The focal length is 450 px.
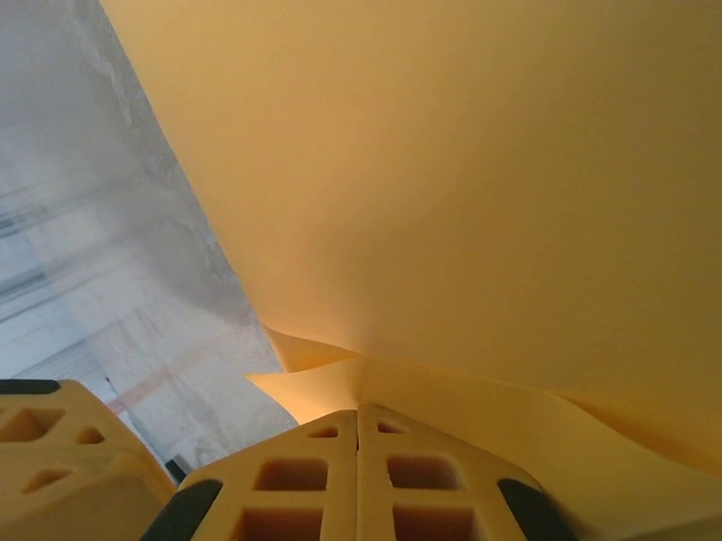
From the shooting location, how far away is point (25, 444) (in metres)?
0.08

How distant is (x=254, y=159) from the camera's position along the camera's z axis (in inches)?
3.07

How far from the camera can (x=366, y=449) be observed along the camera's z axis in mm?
72

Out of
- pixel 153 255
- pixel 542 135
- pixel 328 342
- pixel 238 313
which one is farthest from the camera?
pixel 153 255

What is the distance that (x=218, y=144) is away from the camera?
8.4cm

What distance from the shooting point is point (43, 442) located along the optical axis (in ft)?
0.27

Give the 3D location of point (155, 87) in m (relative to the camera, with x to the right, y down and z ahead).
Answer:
(-0.041, -0.037, 0.089)

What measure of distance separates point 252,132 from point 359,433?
55mm

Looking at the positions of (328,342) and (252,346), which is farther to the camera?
(252,346)

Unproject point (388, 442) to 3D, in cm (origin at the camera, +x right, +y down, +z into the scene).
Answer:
(0.5, 3.0, 7.5)

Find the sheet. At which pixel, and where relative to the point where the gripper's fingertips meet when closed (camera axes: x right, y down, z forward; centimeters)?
[474,169], offset (1.2, -4.4, -4.7)

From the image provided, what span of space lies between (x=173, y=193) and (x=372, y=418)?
7.4cm

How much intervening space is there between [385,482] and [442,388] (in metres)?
0.02

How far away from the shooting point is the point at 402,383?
0.249ft

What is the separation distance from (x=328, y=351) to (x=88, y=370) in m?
0.65

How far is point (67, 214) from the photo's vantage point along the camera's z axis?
0.761 feet

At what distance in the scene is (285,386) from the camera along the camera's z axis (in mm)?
108

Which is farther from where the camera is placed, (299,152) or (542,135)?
(299,152)
